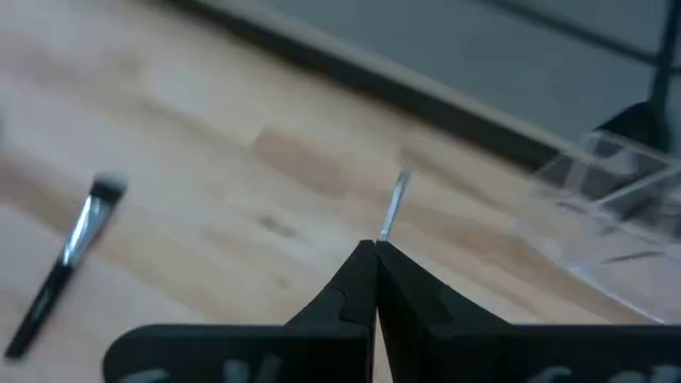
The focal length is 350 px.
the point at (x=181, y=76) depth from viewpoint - 32.2 centimeters
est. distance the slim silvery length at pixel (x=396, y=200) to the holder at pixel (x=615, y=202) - 16.7 centimeters
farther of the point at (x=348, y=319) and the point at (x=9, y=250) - The point at (x=9, y=250)
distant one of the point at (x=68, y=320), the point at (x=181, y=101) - The point at (x=181, y=101)
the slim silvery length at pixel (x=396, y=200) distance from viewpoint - 28.6 centimeters
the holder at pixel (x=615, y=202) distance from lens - 26.3 centimeters
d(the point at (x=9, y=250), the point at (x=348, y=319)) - 31.7 centimeters
